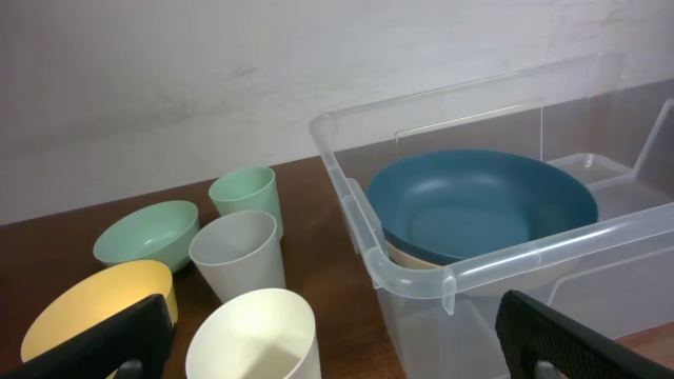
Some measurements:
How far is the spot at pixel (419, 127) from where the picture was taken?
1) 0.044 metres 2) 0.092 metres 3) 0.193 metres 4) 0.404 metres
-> 4)
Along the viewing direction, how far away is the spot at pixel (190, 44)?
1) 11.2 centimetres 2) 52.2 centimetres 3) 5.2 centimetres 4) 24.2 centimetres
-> 2)
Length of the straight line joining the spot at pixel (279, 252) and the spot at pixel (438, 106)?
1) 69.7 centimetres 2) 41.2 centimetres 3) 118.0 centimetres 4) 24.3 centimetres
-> 4)
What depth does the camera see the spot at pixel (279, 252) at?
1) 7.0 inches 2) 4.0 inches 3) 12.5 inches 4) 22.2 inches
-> 3)
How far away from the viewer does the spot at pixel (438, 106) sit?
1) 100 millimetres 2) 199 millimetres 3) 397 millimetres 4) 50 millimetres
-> 3)
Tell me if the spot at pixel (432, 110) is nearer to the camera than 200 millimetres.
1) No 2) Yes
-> 1)
